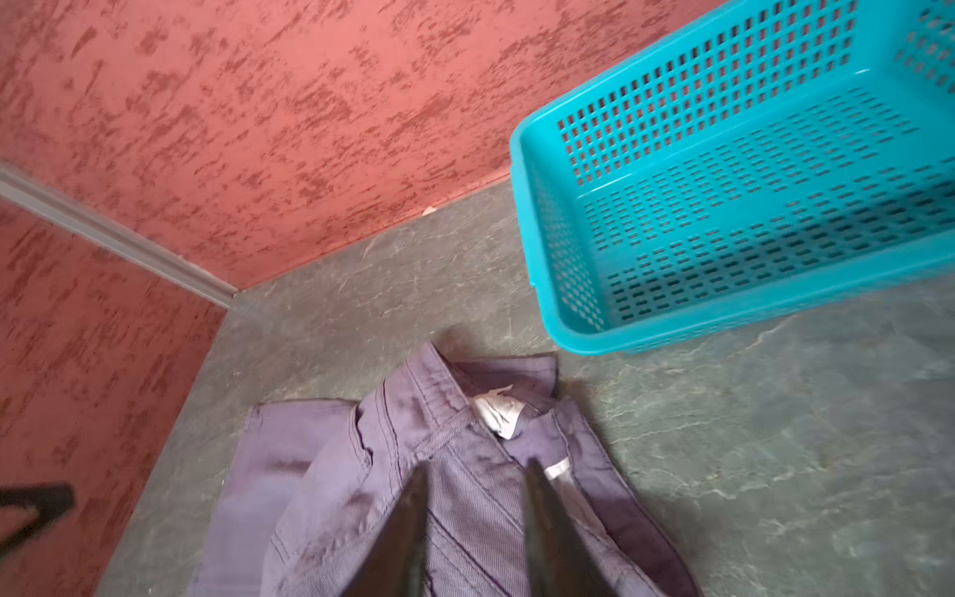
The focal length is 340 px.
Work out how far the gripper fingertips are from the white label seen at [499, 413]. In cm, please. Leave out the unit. 18.4
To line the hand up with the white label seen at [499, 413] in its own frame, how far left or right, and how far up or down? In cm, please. 2.1 to the right and 11.6 down
